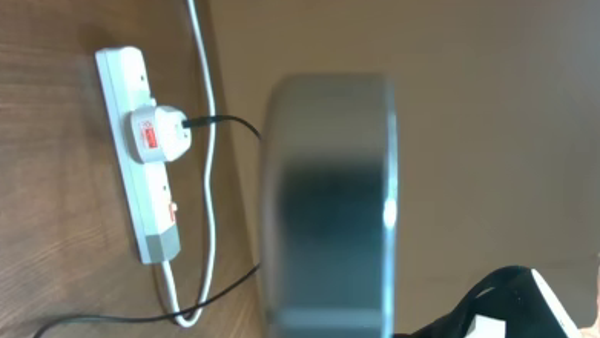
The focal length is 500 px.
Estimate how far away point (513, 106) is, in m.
0.824
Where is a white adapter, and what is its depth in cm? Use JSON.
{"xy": [121, 69], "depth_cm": 43.7}
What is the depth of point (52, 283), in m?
0.347
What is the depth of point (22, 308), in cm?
31.5
